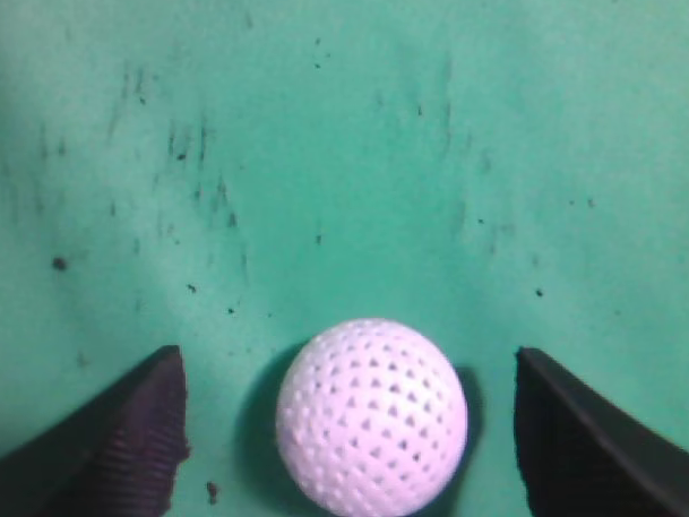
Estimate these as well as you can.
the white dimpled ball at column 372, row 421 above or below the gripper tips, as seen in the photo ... below
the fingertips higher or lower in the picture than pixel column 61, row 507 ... higher
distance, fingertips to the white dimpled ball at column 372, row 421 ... 2.3 cm
